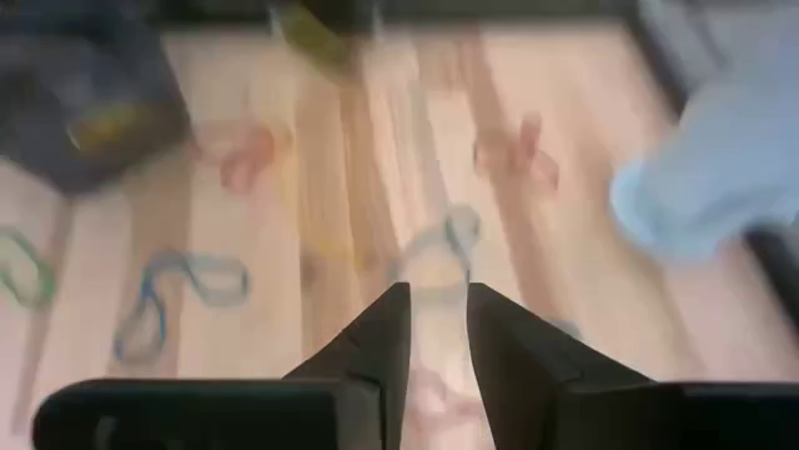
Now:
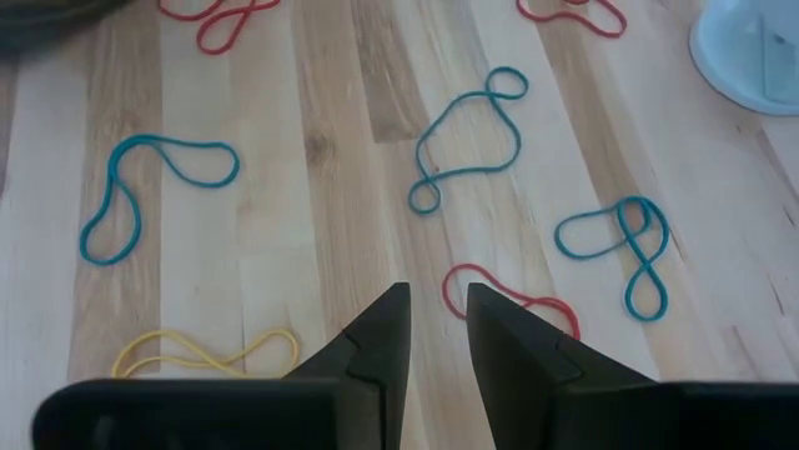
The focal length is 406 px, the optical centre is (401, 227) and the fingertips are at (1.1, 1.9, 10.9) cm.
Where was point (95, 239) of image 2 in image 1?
[126, 337]
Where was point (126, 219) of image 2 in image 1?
[153, 322]
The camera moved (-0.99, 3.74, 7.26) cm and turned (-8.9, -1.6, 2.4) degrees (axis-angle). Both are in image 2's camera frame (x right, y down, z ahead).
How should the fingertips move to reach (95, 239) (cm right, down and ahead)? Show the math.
Same point in image 1: (126, 337)
Lens distortion: small
Corrected for the turn = (126, 337) rotated by (8.9, 1.6, -2.4) degrees = (154, 281)
Disparity in x = 154 - 95 = 59 px
Pixels from centre = 154 - 401 = -247 px
Depth = (focal length · move right - pixels from centre · move ahead) / disparity = (406 · (-0.99) - (-247) · 7.26) / 59 = (-401.94 - (-1793.22)) / 59 = 1391.28 / 59 = 23.6 cm
Right of the camera ≈ -18.1 cm
Down from the camera ≈ 0.7 cm
Offset = (right, down, depth) - fingertips = (-18.1, 0.7, 23.6) - (1.1, 1.9, 10.9) = (-19.2, -1.2, 12.7) cm
If I closed now, would that point be between the fingertips? no
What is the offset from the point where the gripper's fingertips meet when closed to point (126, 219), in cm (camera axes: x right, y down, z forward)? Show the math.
Same point in image 1: (153, 322)
Lens distortion: small
Corrected for the turn = (153, 322) rotated by (8.9, 1.6, -2.4) degrees = (177, 266)
Disparity in x = 177 - 126 = 51 px
Pixels from centre = 177 - 401 = -224 px
Depth = (focal length · move right - pixels from centre · move ahead) / disparity = (406 · (-0.99) - (-224) · 7.26) / 51 = (-401.94 - (-1626.24)) / 51 = 1224.3 / 51 = 24.0 cm
Right of the camera ≈ -16.4 cm
Down from the camera ≈ -0.5 cm
Offset = (right, down, depth) - fingertips = (-16.4, -0.5, 24.0) - (1.1, 1.9, 10.9) = (-17.5, -2.4, 13.1) cm
If I closed now, would that point be between the fingertips? no
